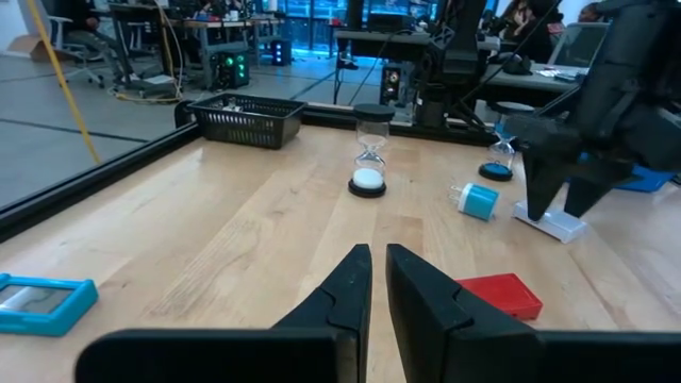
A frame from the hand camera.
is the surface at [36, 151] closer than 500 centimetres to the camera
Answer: Yes
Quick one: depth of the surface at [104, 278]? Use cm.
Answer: 25.7 centimetres
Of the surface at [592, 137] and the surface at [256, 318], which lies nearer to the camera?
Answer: The surface at [256, 318]
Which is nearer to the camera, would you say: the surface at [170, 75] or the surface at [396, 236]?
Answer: The surface at [396, 236]
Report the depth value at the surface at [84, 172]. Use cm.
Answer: 36.8 centimetres
